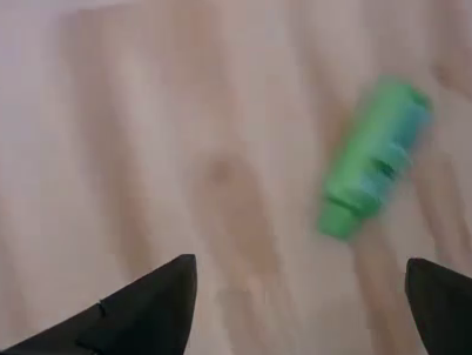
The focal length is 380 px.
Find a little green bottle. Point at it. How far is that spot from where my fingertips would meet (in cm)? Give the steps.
Where the fingertips would meet: at (303, 272), depth: about 11.0 cm
Little green bottle: at (373, 161), depth: about 21.2 cm
Ahead = object depth - fingertip depth = 21.2 - 11.0 = 10.2 cm
Right of the fingertips: about 4.9 cm
Down from the fingertips: about -4.4 cm
Straight-line distance = sqrt(ahead^2 + right^2 + down^2) = sqrt(10.2^2 + 4.9^2 + (-4.4)^2) = 12.1 cm
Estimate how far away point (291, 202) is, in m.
0.23
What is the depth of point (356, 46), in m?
0.23
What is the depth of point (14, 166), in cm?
19.1
